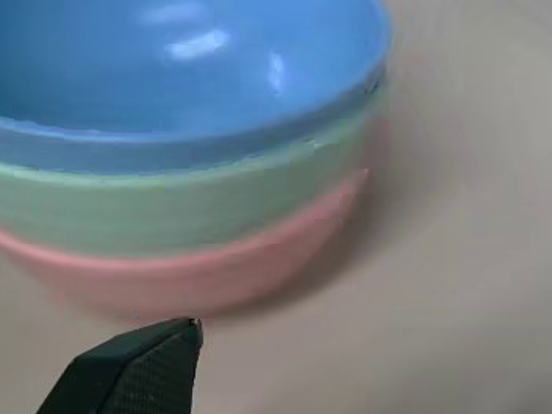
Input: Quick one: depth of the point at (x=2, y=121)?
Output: 14.0 centimetres.
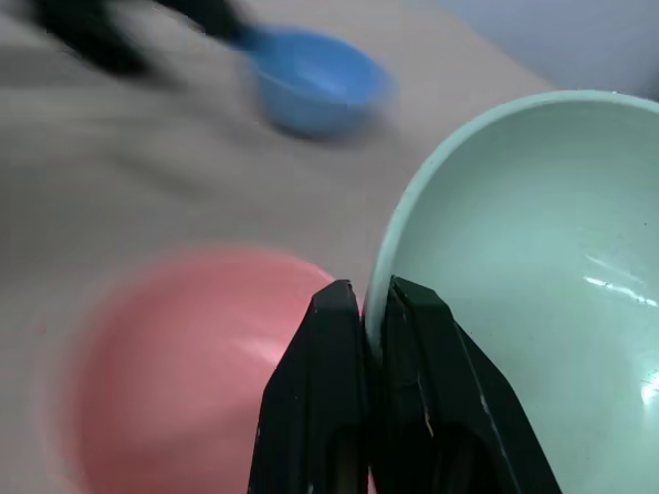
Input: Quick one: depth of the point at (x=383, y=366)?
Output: 7.2 centimetres.
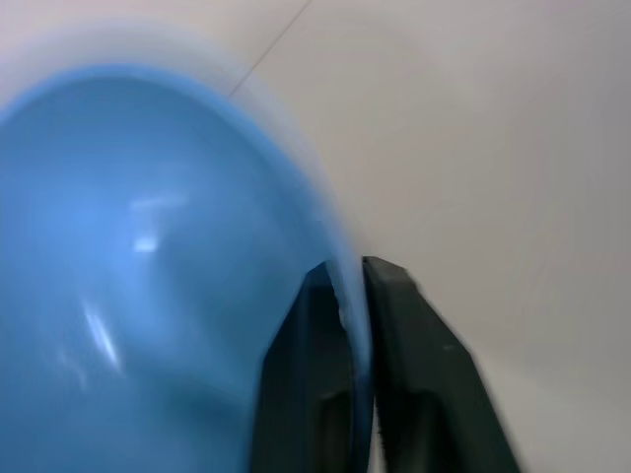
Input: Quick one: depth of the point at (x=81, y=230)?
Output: 13.0 centimetres.
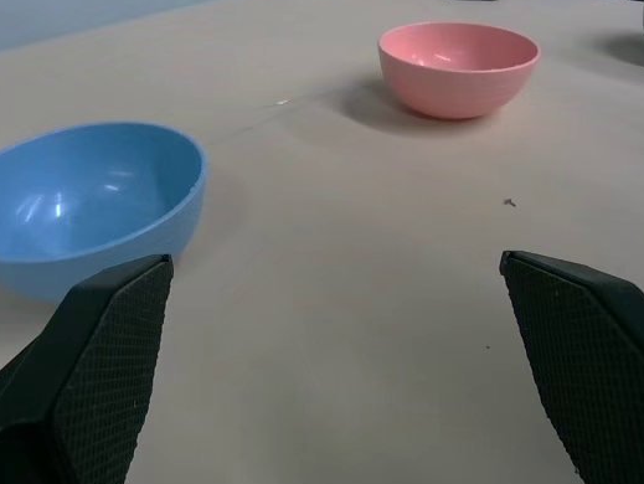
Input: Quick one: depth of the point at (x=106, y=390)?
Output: 6.7 centimetres.
